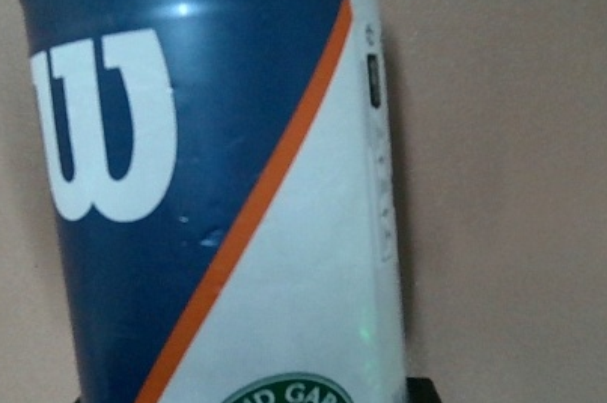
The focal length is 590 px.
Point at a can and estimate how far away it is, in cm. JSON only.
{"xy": [204, 27], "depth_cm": 9.4}
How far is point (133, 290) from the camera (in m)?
0.102
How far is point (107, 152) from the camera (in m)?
0.099
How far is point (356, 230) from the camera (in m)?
0.108
